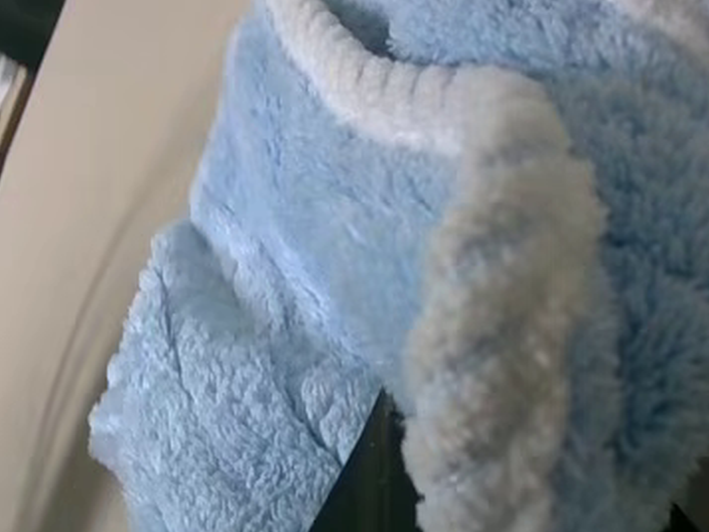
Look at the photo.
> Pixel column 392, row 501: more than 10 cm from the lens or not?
no
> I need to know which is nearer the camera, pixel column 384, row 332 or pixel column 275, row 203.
pixel column 384, row 332
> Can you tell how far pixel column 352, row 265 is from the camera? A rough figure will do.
9 cm
